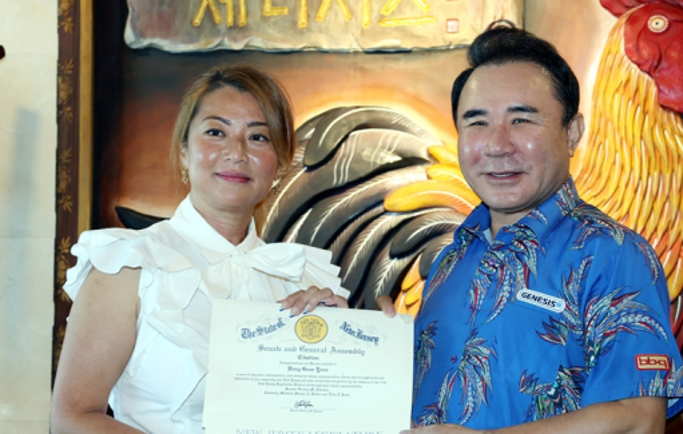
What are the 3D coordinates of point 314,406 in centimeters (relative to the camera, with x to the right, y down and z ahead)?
(-5, 38, 174)

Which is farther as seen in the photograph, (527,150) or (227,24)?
(227,24)

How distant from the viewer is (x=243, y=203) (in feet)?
6.83

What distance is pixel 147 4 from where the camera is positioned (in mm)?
3309

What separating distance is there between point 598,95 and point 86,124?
1905 millimetres

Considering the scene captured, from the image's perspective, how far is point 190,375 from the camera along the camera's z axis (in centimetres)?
186

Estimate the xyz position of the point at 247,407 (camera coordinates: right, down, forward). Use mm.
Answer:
(-185, 379, 1724)

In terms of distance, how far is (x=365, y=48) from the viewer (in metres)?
3.21

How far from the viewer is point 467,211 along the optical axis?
3.11m

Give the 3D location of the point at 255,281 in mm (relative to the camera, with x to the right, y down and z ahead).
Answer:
(-200, 150, 2028)

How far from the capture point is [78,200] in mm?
3280

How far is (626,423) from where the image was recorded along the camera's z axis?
1.67 metres

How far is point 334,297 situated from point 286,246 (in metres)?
0.23

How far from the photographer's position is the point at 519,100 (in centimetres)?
190

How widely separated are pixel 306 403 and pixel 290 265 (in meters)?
0.41

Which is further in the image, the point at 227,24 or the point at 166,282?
the point at 227,24

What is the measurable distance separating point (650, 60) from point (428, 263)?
109cm

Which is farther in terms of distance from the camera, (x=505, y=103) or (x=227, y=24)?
(x=227, y=24)

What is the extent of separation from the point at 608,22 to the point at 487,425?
189cm

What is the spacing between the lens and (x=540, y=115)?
190cm

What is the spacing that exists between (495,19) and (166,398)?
1.93 m
